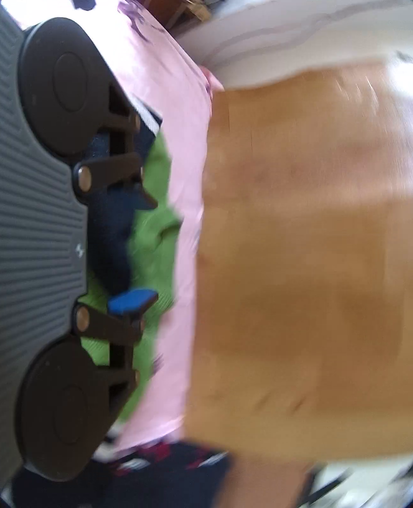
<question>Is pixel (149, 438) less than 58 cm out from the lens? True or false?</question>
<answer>true</answer>
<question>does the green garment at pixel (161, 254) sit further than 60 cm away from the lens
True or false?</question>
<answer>false</answer>
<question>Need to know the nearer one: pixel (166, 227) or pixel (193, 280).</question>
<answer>Should be pixel (166, 227).</answer>
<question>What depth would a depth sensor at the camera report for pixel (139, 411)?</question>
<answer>Looks like 25.2 cm.</answer>
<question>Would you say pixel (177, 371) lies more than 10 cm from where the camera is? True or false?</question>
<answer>true</answer>
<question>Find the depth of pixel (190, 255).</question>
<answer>Looks like 37.2 cm.</answer>
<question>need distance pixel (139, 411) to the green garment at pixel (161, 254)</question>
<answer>I'd say 21.0 cm.</answer>
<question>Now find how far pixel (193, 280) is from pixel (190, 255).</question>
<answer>Roughly 4.0 cm.</answer>
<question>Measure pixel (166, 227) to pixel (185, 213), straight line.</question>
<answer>roughly 8.5 cm</answer>
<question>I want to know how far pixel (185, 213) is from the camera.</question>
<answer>It's roughly 37.1 cm from the lens.</answer>
